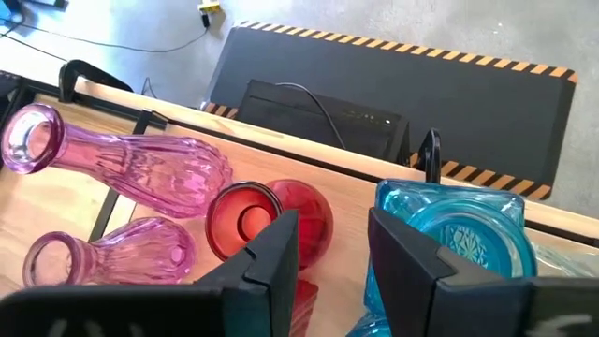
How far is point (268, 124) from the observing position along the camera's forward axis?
836 mm

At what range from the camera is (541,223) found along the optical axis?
31.2cm

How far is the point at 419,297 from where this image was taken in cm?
6.7

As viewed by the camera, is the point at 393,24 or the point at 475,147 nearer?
the point at 475,147

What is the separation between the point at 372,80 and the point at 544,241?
1181mm

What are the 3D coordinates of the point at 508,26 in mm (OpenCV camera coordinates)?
(833, -582, 1231)

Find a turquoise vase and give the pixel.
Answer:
(464, 229)

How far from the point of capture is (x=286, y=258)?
73mm

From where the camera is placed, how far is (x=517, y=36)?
1216mm

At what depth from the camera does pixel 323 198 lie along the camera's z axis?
22.0 cm

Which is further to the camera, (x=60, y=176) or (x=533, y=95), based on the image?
(x=533, y=95)

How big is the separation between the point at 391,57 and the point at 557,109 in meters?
0.648

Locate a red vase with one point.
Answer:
[267,220]

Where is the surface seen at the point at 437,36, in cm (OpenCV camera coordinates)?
(56.6, -56.9, 129.2)

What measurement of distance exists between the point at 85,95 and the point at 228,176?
0.417 metres

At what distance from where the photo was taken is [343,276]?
0.768ft

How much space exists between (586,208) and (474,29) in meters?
0.804

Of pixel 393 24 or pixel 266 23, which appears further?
pixel 266 23

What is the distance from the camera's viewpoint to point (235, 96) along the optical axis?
56.57 inches
